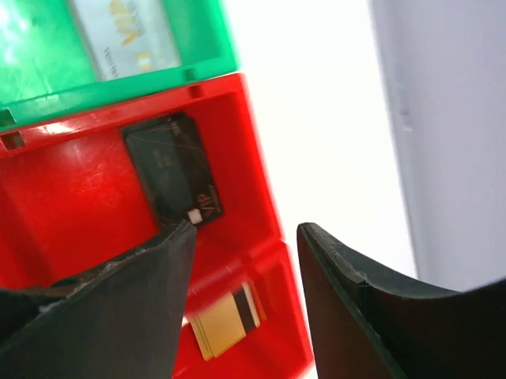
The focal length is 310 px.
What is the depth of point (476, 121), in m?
0.366
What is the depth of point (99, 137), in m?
0.213
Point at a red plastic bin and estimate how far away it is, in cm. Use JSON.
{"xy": [74, 207], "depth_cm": 21.1}
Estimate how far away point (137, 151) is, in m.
0.223
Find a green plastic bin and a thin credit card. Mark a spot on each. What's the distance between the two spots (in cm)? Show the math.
Green plastic bin: pixel (55, 59), depth ≈ 19.4 cm
Thin credit card: pixel (166, 149), depth ≈ 23.3 cm
Gap across the image ≈ 8.0 cm
Depth gap = 23.3 − 19.4 = 3.9 cm
Total distance = √(gap across the image² + depth gap²) = √(8.0² + 3.9²) = 8.9 cm
